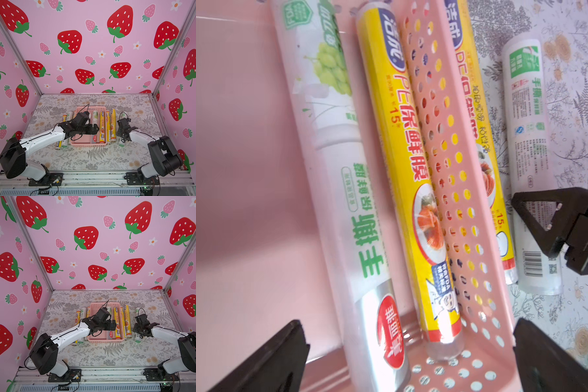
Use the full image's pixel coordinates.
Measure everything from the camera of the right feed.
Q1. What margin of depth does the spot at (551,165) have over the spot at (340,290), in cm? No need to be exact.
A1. 9 centimeters

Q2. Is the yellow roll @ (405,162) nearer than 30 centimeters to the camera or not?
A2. Yes

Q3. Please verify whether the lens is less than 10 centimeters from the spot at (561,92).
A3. No

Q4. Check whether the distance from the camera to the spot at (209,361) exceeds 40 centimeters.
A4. No

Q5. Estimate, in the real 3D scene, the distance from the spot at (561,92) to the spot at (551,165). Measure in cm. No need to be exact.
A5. 16 centimeters

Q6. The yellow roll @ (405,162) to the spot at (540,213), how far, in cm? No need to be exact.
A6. 17 centimeters

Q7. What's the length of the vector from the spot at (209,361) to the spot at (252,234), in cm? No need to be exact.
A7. 9 centimeters

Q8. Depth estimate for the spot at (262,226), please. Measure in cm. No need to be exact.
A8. 19 centimeters

